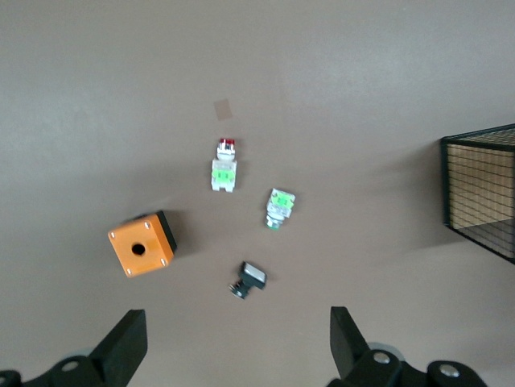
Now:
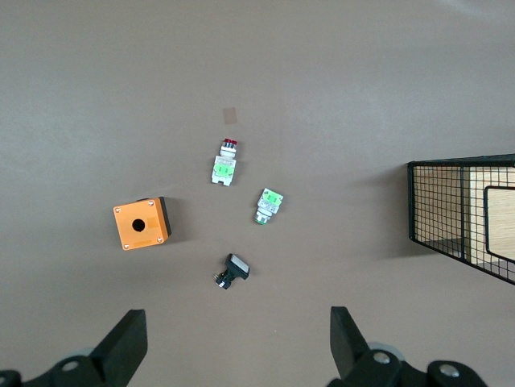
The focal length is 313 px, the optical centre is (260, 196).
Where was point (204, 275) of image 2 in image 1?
[218, 286]
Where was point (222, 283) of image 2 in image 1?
[238, 293]
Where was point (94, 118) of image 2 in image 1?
[70, 132]
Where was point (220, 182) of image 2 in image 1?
[222, 189]
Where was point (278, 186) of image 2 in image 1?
[288, 184]
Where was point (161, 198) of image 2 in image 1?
[159, 213]
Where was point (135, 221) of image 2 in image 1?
[134, 246]
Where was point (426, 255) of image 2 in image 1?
[466, 242]
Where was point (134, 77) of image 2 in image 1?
[106, 79]
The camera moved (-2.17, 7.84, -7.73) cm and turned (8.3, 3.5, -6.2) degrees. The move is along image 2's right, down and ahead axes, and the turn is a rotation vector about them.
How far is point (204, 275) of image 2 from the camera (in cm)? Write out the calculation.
In image 1: (218, 286)
Lens distortion: small
Corrected for the turn = (218, 286) rotated by (-8.3, -3.5, 6.2) degrees = (183, 332)
Parallax in y = 332 - 275 = 57 px
Pixels from centre = 332 - 196 = 136 px
Depth = (focal length * move down - pixels from centre * move ahead) / parallax = (313 * 7.84 - 136 * (-7.73)) / 57 = (2453.92 - (-1051.28)) / 57 = 3505.2 / 57 = 61.5 cm
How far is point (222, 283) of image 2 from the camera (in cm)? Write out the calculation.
In image 1: (238, 293)
Lens distortion: small
Corrected for the turn = (238, 293) rotated by (-8.3, -3.5, 6.2) degrees = (203, 342)
Parallax in y = 342 - 283 = 59 px
Pixels from centre = 342 - 196 = 146 px
Depth = (focal length * move down - pixels from centre * move ahead) / parallax = (313 * 7.84 - 146 * (-7.73)) / 59 = (2453.92 - (-1128.58)) / 59 = 3582.5 / 59 = 60.7 cm
